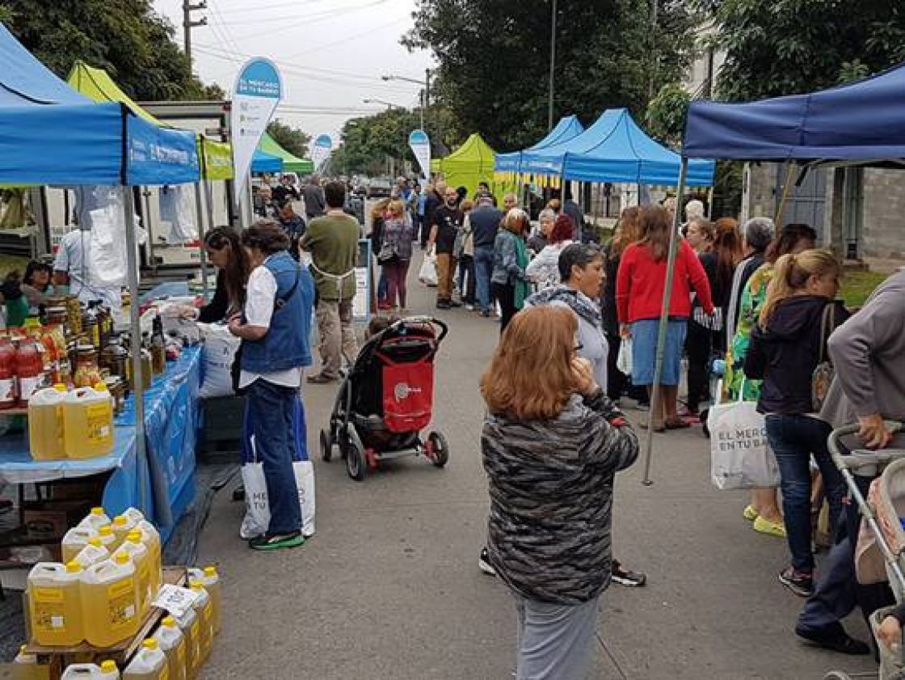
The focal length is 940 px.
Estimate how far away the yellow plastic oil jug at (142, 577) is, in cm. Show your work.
Edges: (132, 530), (143, 616)
Actual size ≈ 35.2 cm
Apparent size = √((143 − 132)² + (616 − 530)²) = 87 px
Depth = focal length × actual size ÷ apparent size = 940 × 35.2 ÷ 87 = 380.3 cm
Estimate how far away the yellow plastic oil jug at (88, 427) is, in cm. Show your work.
Edges: (88, 386), (88, 458)
Actual size ≈ 33.1 cm
Apparent size = 458 − 386 = 72 px
Depth = focal length × actual size ÷ apparent size = 940 × 33.1 ÷ 72 = 432.1 cm
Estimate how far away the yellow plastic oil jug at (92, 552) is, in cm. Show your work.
Edges: (70, 563), (103, 544)
Actual size ≈ 14.9 cm
Apparent size = √((103 − 70)² + (563 − 544)²) = 38 px
Depth = focal length × actual size ÷ apparent size = 940 × 14.9 ÷ 38 = 368.6 cm
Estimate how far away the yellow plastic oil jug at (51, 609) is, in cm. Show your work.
Edges: (51, 562), (57, 647)
Actual size ≈ 32.3 cm
Apparent size = √((57 − 51)² + (647 − 562)²) = 85 px
Depth = focal length × actual size ÷ apparent size = 940 × 32.3 ÷ 85 = 357.2 cm
